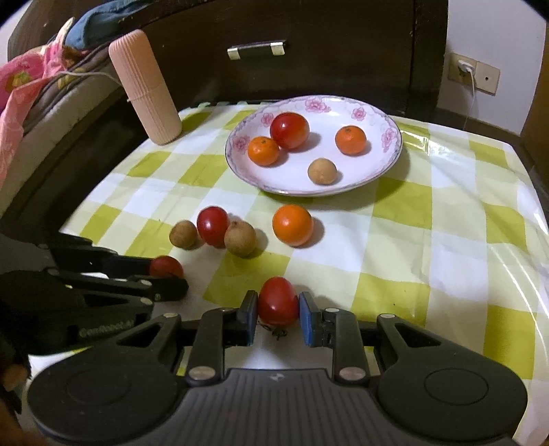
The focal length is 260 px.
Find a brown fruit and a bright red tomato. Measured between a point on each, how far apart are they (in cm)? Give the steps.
Brown fruit: pixel (241, 239), depth ≈ 20.0 cm
Bright red tomato: pixel (212, 222), depth ≈ 21.2 cm
Difference across the image ≈ 3.0 cm
Depth difference = 21.2 - 20.0 = 1.2 cm
Total distance = √(difference across the image² + depth difference²) = √(3.0² + 1.2²) = 3.2 cm
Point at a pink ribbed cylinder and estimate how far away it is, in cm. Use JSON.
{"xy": [136, 65], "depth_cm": 24.6}
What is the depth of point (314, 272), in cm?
19.5
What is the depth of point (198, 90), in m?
0.410
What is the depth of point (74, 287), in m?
0.100
